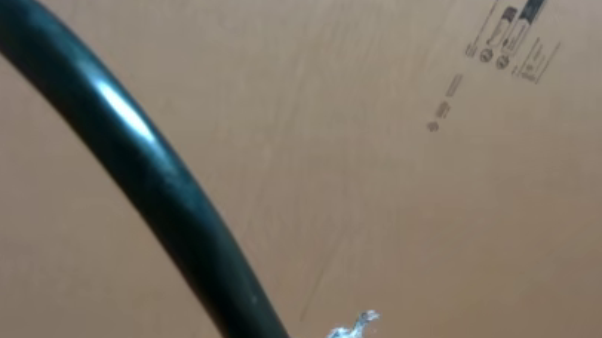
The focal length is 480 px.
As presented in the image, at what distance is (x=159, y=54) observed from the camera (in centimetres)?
50.9

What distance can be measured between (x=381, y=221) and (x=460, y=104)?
0.18 metres

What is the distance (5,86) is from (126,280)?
268 mm

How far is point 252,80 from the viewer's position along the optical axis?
0.54 metres

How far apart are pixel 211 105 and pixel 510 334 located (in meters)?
0.65

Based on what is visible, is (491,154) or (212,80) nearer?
(212,80)

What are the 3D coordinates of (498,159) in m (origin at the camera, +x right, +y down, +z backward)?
(0.268, -0.013, -0.640)

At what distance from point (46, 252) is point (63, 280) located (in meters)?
0.04

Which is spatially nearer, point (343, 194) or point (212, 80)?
point (212, 80)

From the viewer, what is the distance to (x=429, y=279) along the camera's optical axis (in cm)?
71.7

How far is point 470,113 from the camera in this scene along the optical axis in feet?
1.97

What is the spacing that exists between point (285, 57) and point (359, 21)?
8.9 centimetres

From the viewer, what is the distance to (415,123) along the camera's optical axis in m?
0.59

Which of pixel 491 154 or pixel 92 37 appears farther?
pixel 491 154

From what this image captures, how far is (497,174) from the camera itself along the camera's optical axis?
25.58 inches

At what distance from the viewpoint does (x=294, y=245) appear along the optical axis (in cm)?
64.6

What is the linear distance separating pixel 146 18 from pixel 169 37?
2.8 centimetres

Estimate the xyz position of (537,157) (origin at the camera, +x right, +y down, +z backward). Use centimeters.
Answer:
(32.7, -1.5, -64.9)

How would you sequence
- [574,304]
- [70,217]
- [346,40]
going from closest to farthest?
[346,40]
[70,217]
[574,304]

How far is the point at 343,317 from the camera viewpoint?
721mm

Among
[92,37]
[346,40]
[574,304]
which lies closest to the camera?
[92,37]

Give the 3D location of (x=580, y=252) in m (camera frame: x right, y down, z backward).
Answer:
(0.452, 0.135, -0.746)

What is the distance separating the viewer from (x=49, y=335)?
63.9 centimetres
